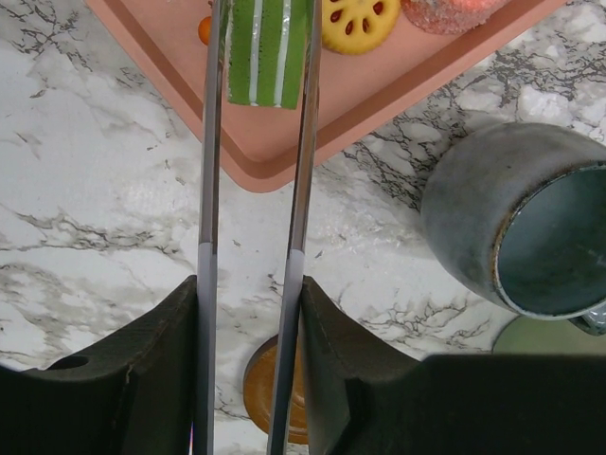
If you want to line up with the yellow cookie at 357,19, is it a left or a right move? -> Right.
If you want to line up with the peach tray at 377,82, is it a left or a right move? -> Right.
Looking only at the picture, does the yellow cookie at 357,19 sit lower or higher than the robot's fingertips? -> Higher.
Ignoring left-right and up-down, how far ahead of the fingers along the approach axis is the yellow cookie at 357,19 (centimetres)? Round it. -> 12 centimetres.
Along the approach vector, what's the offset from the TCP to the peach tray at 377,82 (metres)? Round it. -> 0.12 metres.
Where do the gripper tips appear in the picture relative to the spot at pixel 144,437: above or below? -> Above.
